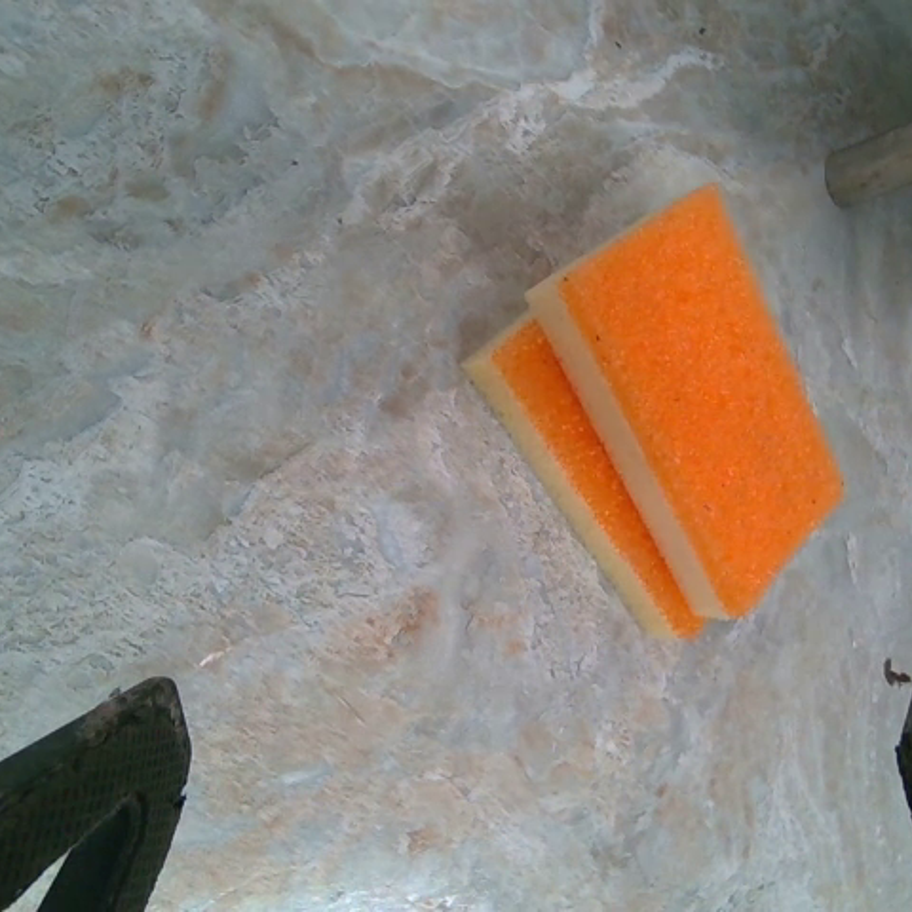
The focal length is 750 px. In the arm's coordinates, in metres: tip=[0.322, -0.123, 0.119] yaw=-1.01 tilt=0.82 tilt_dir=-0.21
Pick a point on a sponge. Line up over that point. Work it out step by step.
Sponge: pixel (660, 327)
Going straight down, the gripper lands at: (273, 619)
Gap right in the picture ≈ 0.092 m
Gap up in the picture ≈ 0.078 m
Picture right, in the arm's axes = (cos(yaw), sin(yaw)) = (cos(-1.01), sin(-1.01)) = (0.532, -0.847)
Picture up, in the arm's axes = (-sin(yaw), cos(yaw)) = (0.847, 0.532)
Move = gap right · picture right + gap up · picture up = 0.092 · (0.532, -0.847) + 0.078 · (0.847, 0.532) = (0.115, -0.036) m
Goal = tip + move = (0.322, -0.123) + (0.115, -0.036) = (0.437, -0.159) m
Distance to move = √(0.115² + (-0.036)²) = 0.121 m
Lined up before moving (within 0.02 m)? 0.121 ≥ 0.02, so no
